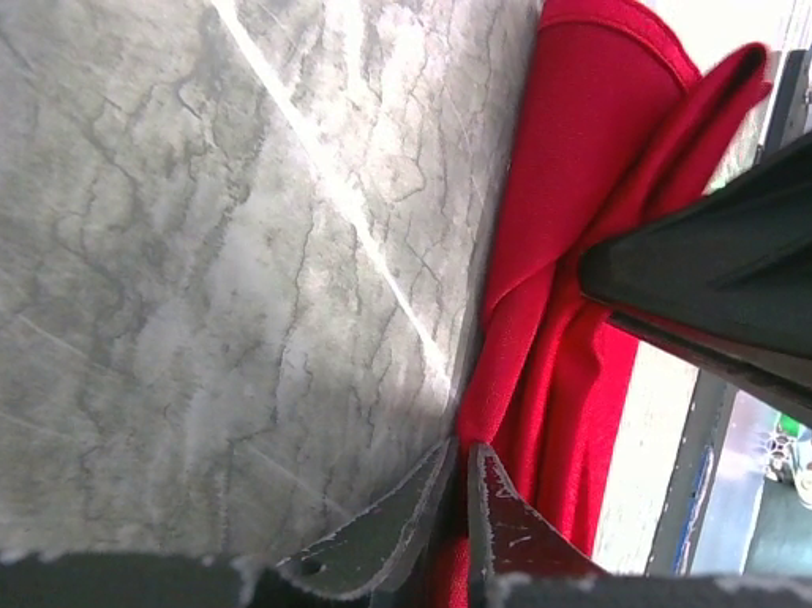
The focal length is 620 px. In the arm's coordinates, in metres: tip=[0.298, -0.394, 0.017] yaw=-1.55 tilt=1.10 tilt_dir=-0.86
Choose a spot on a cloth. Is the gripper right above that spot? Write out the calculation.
Cloth: pixel (624, 133)
Spot straight below the gripper: (443, 451)
Gap right in the image ≈ 0.041 m
Gap up in the image ≈ 0.076 m
Image right, in the arm's axes = (cos(yaw), sin(yaw)) = (cos(-1.55), sin(-1.55)) = (0.021, -1.000)
Image up, in the arm's axes = (-sin(yaw), cos(yaw)) = (1.000, 0.021)
Move = gap right · image right + gap up · image up = 0.041 · (0.021, -1.000) + 0.076 · (1.000, 0.021) = (0.077, -0.039) m
Goal = tip + move = (0.298, -0.394) + (0.077, -0.039) = (0.375, -0.433) m
Length of the move = √(0.077² + (-0.039)²) = 0.086 m
Lined up (within 0.02 m)? 0.086 ≥ 0.02, so no
